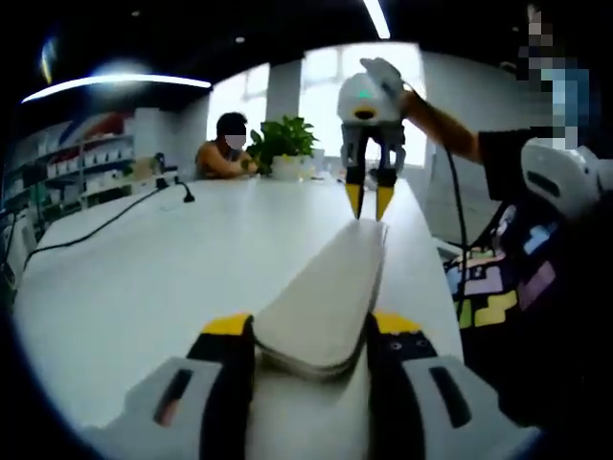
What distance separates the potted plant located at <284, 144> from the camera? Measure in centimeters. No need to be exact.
around 100 centimeters
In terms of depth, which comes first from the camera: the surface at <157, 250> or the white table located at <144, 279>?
the white table located at <144, 279>
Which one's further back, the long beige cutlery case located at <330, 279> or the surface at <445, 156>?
the surface at <445, 156>
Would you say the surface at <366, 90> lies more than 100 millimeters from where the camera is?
yes
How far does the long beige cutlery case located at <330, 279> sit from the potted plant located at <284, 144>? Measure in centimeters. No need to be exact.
around 100 centimeters
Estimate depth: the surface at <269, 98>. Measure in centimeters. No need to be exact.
around 266 centimeters
